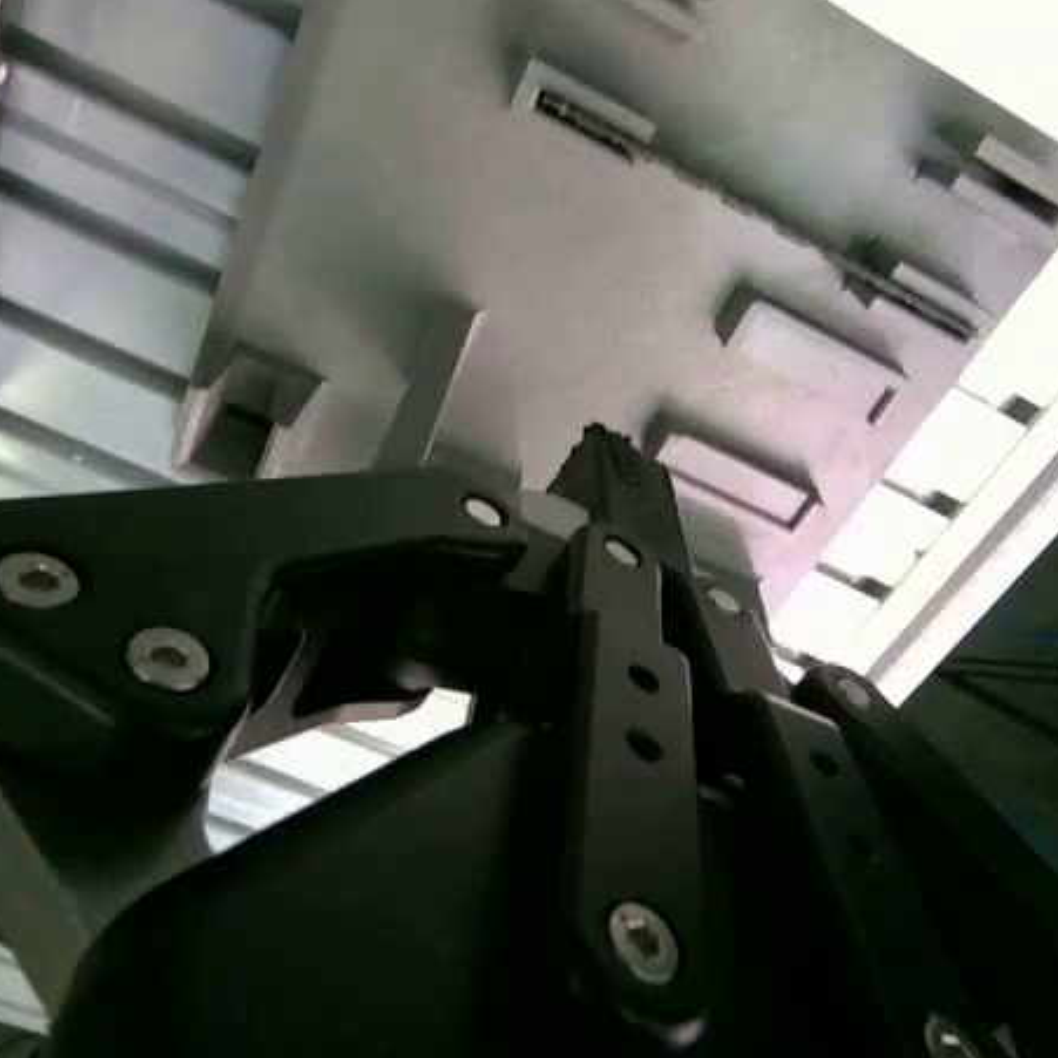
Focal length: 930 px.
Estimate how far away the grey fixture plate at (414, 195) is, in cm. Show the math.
Actual size ≈ 20.8 cm
Edges: (259, 162), (977, 345)
Size in the image = √((977 − 259)² + (345 − 162)²) = 741 px
Distance = focal length × actual size / size in the image = 930 × 20.8 / 741 = 26.1 cm
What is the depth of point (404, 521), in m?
0.109
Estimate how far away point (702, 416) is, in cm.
29.8
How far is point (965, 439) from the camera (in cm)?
30.6
